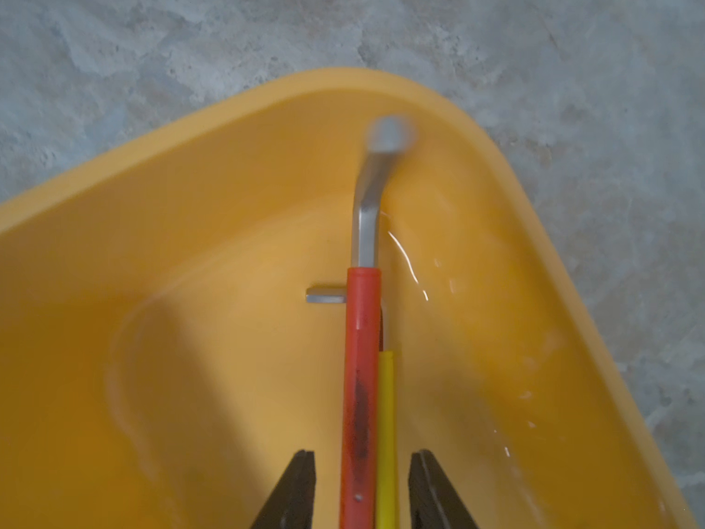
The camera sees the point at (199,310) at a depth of 13.9 cm.
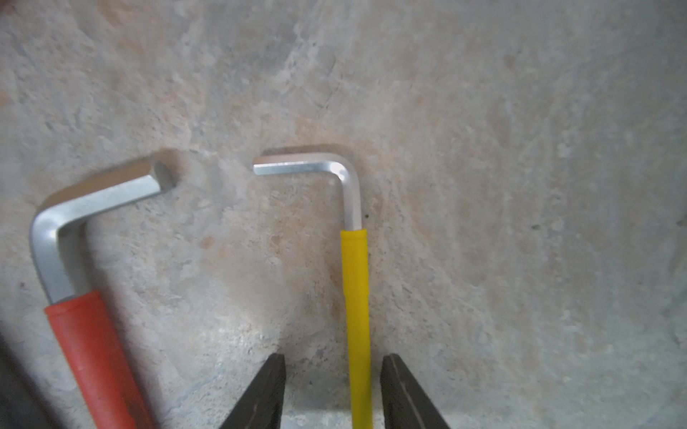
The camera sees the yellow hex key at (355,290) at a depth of 8.7 cm.
